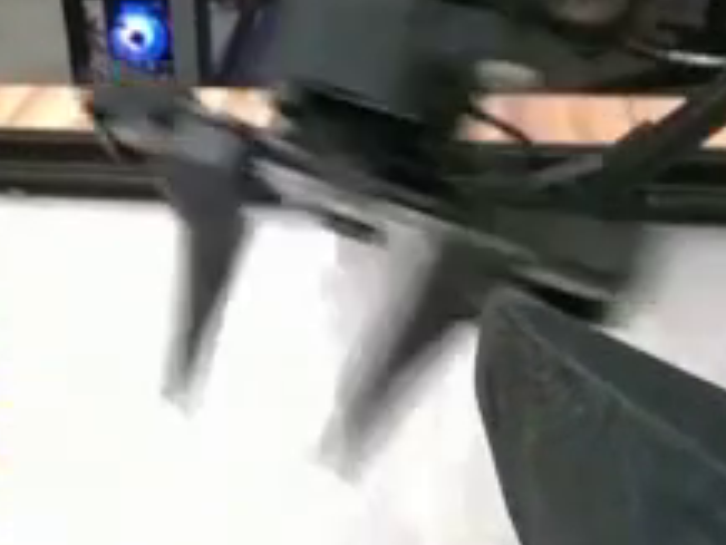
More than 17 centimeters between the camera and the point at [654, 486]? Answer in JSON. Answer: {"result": false}
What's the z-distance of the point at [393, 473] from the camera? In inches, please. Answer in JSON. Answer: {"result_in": 21.3}
